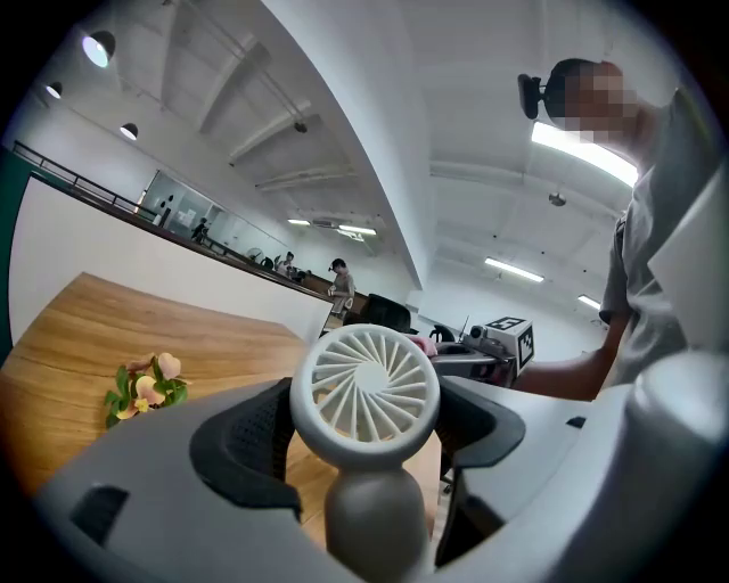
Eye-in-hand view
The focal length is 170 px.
1. how far away is the surface at (273, 237) from the camera in this shot
No need to be exact.
About 6.0 m
2. depth from camera for the surface at (279, 187)
No need to be exact.
About 4.4 m
3. Of the two, the surface at (370, 375) and the surface at (505, 313), which is closest to the camera?
The surface at (370, 375)
4. depth of the surface at (414, 196)
No need to be exact.
About 2.1 m
